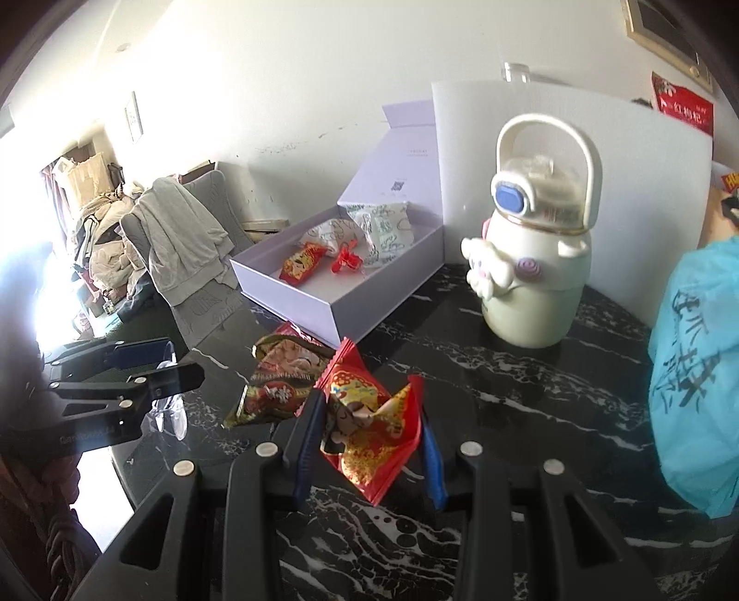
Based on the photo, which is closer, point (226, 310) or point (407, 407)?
point (407, 407)

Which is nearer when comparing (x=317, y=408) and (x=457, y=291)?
(x=317, y=408)

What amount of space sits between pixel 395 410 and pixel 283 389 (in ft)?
0.40

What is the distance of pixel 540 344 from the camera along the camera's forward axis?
0.712 ft

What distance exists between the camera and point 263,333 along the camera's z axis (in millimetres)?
318

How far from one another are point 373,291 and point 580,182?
0.21 m

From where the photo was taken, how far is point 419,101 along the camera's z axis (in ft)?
1.33

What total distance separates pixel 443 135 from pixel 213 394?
384 mm

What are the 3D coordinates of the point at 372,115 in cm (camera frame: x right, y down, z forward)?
(1.3, -50.5, 56.8)

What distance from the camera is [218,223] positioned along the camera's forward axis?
879 millimetres

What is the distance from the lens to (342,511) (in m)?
0.16

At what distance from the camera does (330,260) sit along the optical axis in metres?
0.42

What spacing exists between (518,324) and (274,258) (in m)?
0.35

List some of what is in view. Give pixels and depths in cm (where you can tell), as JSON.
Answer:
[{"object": "blue bag", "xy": [693, 370]}, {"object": "brown-green snack packet", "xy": [277, 375], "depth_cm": 21.0}, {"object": "red snack packet", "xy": [370, 426], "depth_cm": 10.3}, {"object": "white character bottle", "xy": [531, 259], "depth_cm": 17.0}, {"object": "clear plastic holder", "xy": [169, 407]}, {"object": "open lilac box", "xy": [351, 296], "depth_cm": 25.3}]

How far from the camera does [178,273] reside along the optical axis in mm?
731

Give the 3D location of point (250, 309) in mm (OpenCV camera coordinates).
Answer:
(-159, -15, 364)

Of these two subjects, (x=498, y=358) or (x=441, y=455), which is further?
(x=498, y=358)

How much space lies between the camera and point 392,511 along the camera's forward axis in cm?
15.4
